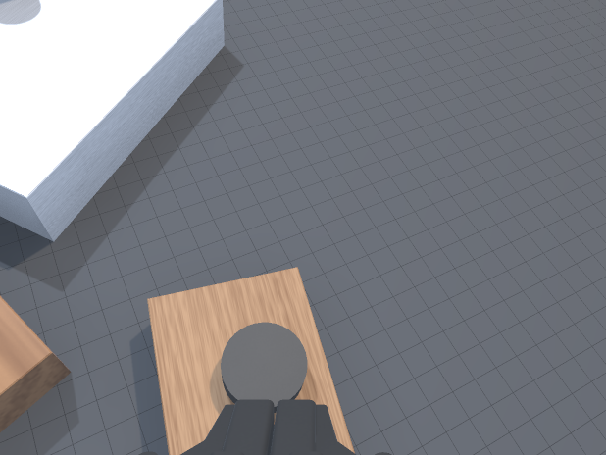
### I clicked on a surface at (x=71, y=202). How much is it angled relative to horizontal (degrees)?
90°.

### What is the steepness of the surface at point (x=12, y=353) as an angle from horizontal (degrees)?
0°.

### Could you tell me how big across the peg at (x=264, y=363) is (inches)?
1.4 inches.

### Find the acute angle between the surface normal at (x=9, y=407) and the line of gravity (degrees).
90°.

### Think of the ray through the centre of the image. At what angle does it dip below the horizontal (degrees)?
58°.

